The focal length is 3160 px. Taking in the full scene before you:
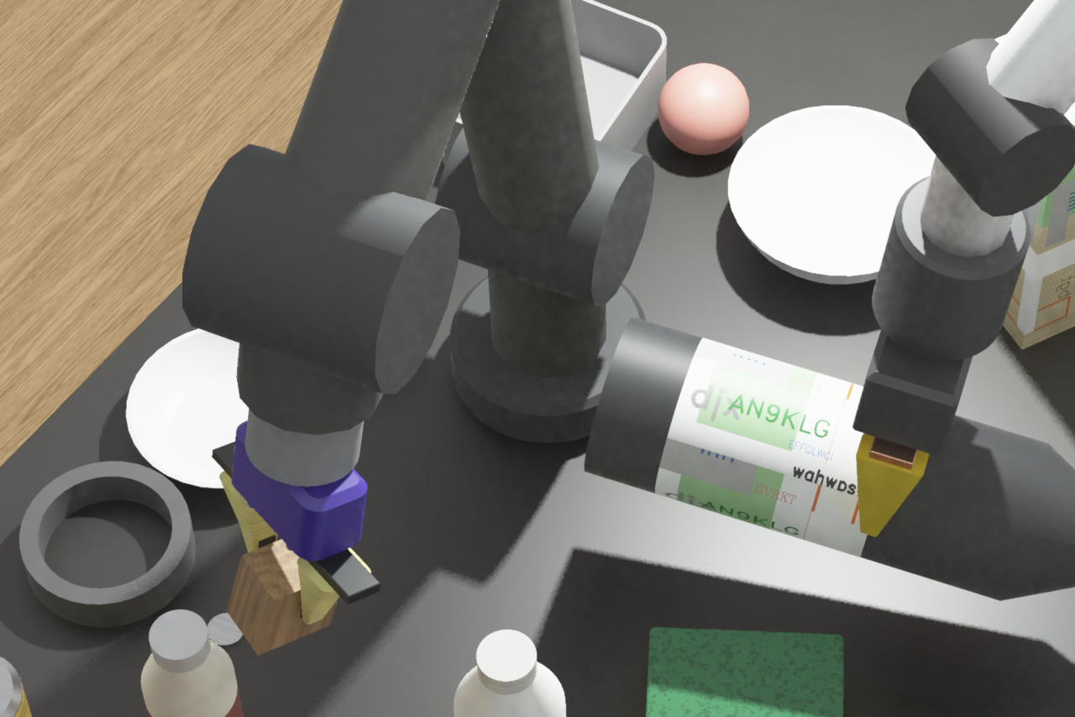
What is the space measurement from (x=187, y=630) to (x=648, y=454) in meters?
0.26

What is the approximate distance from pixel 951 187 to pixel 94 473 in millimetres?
580

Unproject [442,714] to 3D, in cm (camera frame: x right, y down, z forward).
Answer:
(-5.2, 19.6, 173.5)

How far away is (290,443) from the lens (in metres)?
1.46

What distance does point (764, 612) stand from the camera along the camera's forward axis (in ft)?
5.80

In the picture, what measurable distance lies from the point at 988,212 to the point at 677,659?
0.37 m

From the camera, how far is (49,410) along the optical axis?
116.10 inches

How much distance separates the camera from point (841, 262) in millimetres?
1912

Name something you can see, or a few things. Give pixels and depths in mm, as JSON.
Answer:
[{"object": "bowl", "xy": [825, 189], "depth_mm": 1946}]

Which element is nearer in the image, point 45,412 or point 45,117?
point 45,412

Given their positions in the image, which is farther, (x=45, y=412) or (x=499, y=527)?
(x=45, y=412)

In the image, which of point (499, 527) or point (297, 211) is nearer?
point (297, 211)

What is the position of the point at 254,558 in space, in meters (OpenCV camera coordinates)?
(-0.137, 0.097, 1.531)

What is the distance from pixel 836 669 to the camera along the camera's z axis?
170.1 cm

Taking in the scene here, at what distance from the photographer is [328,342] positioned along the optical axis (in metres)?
1.39

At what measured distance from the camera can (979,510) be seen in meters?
1.64

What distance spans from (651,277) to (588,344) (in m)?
0.11

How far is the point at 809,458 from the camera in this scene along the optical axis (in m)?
1.65
